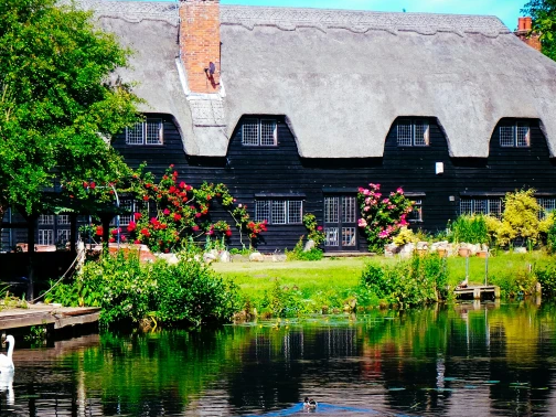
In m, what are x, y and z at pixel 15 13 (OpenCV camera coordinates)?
(-6.62, -4.92, 30.89)

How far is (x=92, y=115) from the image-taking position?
1258 inches

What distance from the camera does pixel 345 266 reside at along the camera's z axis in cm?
4251

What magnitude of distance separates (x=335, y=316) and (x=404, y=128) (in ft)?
54.6

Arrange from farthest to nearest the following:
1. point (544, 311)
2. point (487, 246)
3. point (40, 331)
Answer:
point (487, 246) → point (544, 311) → point (40, 331)

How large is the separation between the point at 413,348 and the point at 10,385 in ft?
32.5

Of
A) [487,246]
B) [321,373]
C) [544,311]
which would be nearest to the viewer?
[321,373]

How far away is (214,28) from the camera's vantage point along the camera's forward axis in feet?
159

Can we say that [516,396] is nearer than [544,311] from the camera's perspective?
Yes

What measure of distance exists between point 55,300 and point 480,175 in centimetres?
2414

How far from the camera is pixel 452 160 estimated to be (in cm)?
5117

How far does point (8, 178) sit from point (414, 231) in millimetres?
23583

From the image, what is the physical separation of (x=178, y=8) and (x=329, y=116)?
10.2 metres

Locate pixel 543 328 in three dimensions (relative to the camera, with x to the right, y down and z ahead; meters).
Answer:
(6.93, 3.13, 32.53)

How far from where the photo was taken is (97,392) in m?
22.3

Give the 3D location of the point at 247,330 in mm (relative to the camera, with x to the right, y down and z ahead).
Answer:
(-799, 3211, 32422)

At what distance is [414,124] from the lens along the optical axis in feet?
167

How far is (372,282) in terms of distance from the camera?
3856 centimetres

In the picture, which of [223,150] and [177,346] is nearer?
[177,346]

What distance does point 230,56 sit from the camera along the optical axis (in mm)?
49141

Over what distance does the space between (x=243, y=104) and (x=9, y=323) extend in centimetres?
2041

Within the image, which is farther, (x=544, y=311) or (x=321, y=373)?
(x=544, y=311)

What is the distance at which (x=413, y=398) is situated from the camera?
21.7m
